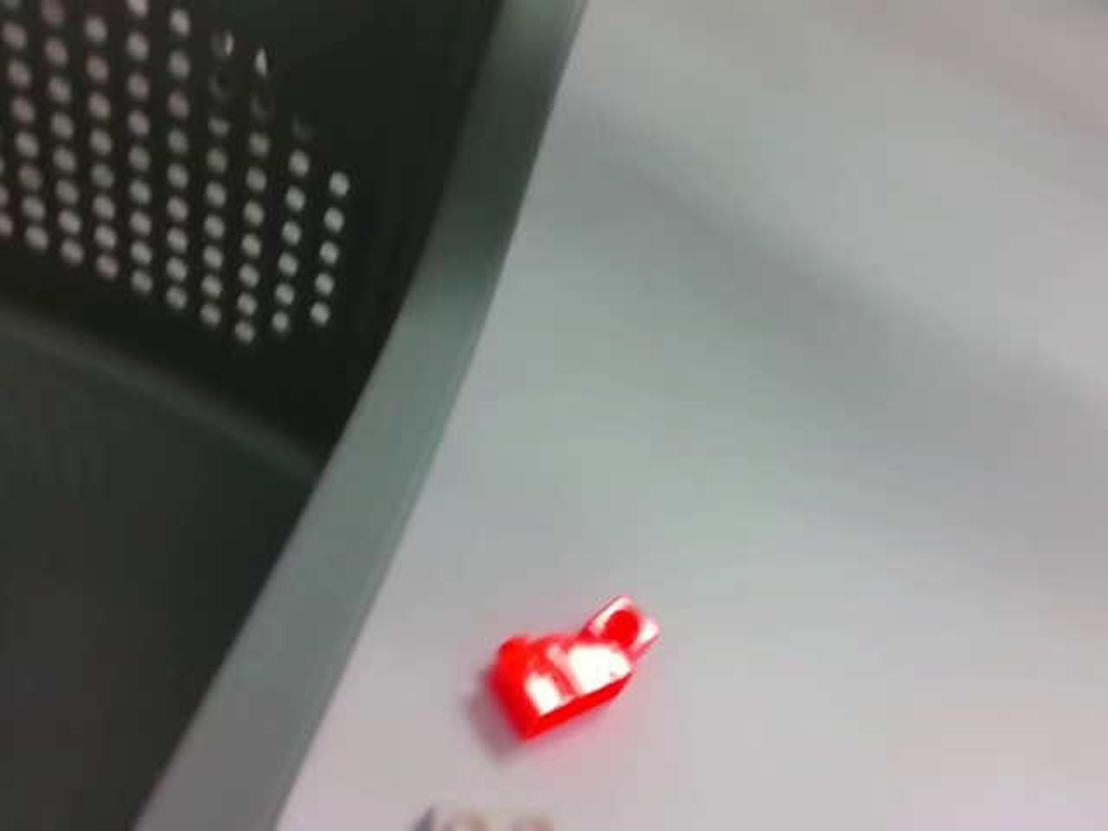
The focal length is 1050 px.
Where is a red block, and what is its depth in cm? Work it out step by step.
Position in the image: (551, 679)
Edge pixels: (564, 634), (597, 705)
Apparent span = √((597 - 564)² + (705 - 634)²) = 78 px
Actual span ≈ 2.0 cm
Depth = focal length · actual span / apparent span = 1050 · 2.0 / 78 = 26.9 cm
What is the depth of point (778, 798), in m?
0.281
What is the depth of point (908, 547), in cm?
34.8
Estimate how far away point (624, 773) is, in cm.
27.4
